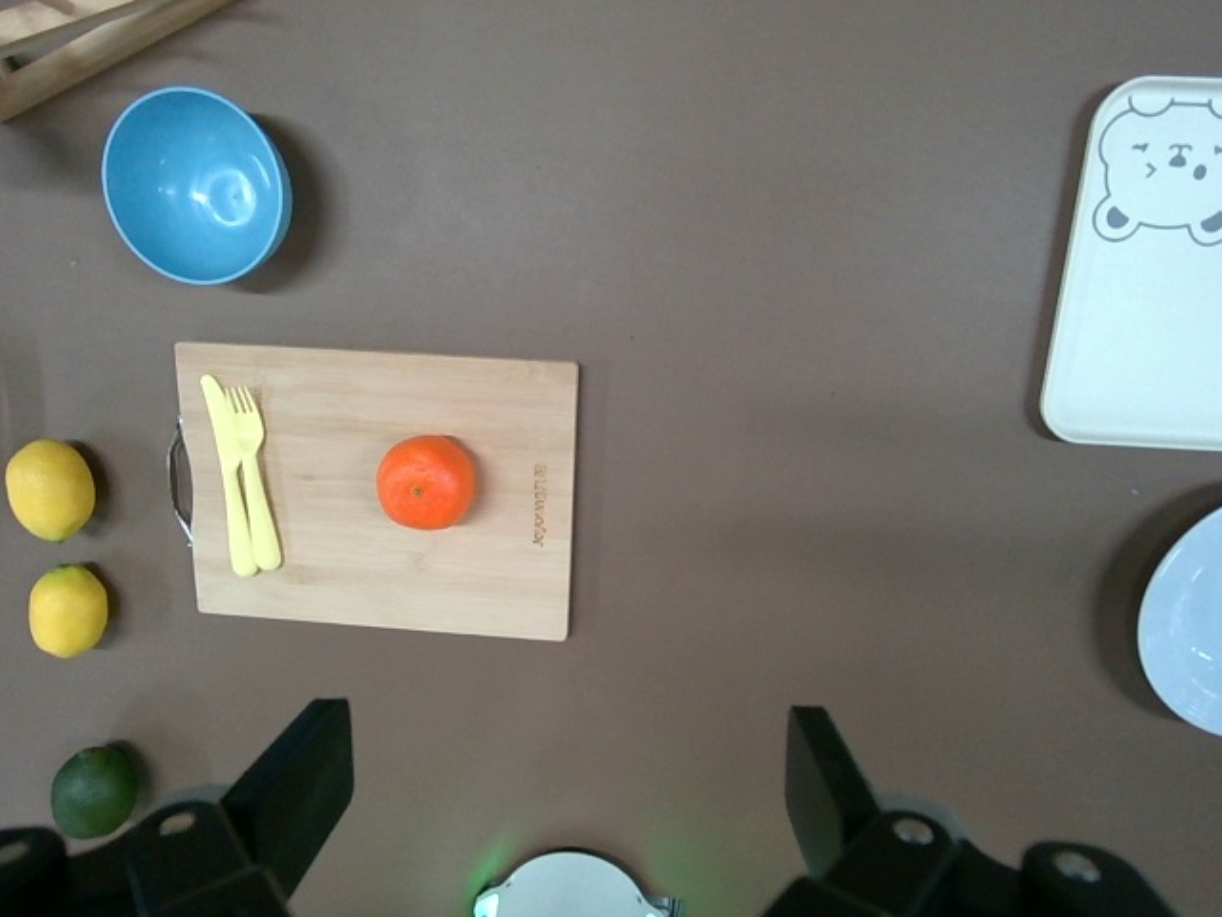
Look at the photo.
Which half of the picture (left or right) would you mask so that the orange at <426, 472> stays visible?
Right
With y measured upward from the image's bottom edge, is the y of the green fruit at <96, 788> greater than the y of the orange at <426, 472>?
No
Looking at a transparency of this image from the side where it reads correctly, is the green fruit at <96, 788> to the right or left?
Left
